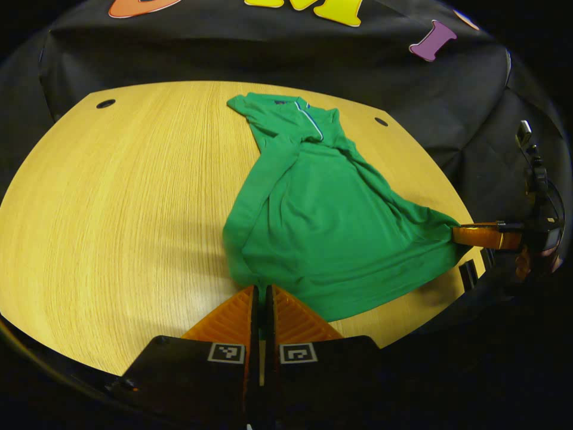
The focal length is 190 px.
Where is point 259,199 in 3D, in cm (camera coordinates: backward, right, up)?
(-18.7, -2.6, 1.8)

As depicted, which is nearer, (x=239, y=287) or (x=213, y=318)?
(x=213, y=318)

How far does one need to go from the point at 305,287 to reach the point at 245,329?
0.09 meters

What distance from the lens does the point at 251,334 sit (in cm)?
7.8

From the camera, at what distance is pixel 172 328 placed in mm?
111

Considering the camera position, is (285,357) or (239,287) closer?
(285,357)

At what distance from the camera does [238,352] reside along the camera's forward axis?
0.191 ft

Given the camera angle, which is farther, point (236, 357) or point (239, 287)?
point (239, 287)

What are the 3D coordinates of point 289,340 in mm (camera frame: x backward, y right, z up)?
(-75, 4, -71)

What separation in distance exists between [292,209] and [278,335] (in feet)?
0.46

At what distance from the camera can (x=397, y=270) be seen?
0.641ft

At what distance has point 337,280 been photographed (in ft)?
0.56

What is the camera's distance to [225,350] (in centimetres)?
5.8

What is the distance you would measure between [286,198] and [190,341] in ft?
0.56

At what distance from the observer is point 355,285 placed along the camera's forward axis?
176mm

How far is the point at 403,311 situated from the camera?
7.11 inches

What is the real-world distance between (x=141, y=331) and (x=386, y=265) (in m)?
0.26
